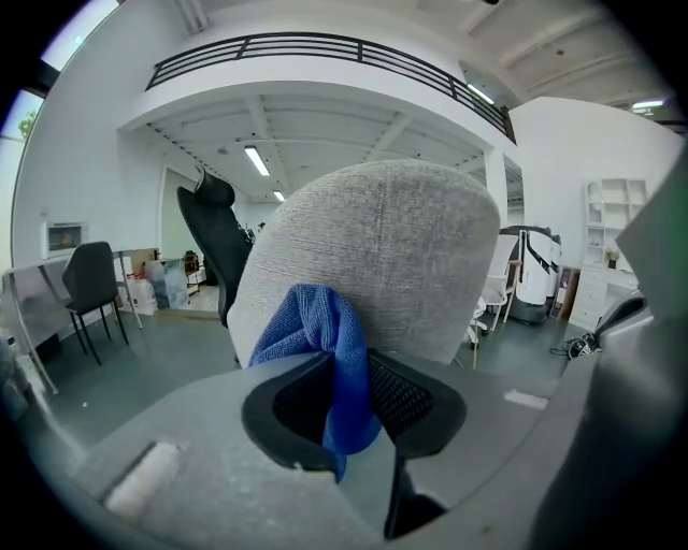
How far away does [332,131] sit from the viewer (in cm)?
213.3

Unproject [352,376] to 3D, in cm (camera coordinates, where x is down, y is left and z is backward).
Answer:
(5.7, -0.3, -8.1)

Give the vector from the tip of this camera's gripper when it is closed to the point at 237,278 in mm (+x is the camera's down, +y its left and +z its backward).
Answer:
(-27, 499, -546)

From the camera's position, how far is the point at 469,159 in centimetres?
236.6

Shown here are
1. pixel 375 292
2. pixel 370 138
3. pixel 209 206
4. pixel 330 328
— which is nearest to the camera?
pixel 330 328

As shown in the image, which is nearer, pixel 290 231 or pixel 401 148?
pixel 290 231

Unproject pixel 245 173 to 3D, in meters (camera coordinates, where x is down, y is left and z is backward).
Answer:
(-2.641, 2.653, -3.526)

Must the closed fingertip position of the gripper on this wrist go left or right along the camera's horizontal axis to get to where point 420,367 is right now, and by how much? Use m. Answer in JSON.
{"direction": "right", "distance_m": 0.028}

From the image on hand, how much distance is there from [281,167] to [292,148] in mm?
753

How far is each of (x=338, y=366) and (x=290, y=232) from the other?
8.5cm

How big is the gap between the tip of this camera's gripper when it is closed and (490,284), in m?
1.40

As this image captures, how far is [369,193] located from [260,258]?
0.09 metres

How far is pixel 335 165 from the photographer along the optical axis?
3412 millimetres

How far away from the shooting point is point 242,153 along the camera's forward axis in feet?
8.29

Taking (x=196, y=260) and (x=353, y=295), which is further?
(x=196, y=260)

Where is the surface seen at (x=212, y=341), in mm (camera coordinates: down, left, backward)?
(540, 1053, -1019)

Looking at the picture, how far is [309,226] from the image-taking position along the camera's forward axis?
0.311 feet

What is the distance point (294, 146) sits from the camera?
2.55m

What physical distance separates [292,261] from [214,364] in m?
1.21

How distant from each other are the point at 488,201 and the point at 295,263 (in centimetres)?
15.4

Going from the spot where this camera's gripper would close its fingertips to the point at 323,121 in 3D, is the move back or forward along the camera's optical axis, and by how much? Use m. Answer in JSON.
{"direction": "forward", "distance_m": 1.784}

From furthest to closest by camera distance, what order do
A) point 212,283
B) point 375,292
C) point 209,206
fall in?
1. point 212,283
2. point 209,206
3. point 375,292

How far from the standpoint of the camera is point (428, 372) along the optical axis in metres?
0.06

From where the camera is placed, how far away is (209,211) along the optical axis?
0.61 metres

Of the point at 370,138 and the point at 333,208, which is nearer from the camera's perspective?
the point at 333,208

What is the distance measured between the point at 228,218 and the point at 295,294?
99.8 cm

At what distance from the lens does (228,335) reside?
1124 millimetres
